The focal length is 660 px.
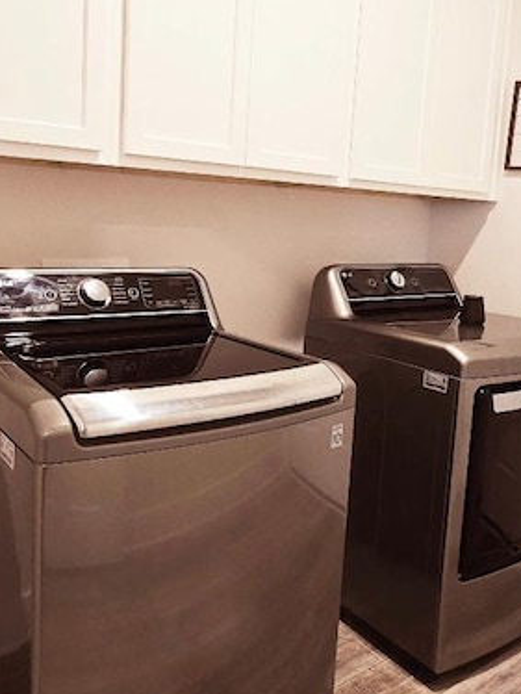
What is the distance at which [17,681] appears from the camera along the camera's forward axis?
110 centimetres

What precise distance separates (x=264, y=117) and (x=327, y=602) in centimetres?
113

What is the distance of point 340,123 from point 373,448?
90 cm

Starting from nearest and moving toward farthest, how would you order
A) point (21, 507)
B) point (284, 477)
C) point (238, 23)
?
point (21, 507)
point (284, 477)
point (238, 23)

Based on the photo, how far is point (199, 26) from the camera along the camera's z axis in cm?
147

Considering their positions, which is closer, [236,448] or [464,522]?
[236,448]

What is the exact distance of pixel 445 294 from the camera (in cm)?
238

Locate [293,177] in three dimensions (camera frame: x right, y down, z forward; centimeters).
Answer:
(9, -46, 175)

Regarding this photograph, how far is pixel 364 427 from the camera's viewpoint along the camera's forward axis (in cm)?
188

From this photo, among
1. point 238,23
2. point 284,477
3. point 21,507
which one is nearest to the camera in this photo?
point 21,507

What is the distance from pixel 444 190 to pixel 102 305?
1231mm

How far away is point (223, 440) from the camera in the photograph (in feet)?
3.62

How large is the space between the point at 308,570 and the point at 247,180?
1.02 m

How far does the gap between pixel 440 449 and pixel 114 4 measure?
4.16 ft

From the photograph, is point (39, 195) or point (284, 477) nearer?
point (284, 477)

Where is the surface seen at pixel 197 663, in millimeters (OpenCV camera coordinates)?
(-107, 527, 1168)

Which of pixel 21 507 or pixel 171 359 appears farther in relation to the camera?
pixel 171 359

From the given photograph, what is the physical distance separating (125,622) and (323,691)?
572 millimetres

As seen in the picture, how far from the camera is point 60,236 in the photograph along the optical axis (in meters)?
1.69

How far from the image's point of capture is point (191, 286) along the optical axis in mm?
1685

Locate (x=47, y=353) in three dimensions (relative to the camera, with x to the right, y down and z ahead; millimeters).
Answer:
(-453, 7, 1411)

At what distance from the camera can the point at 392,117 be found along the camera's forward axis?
193cm

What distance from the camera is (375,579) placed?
191cm
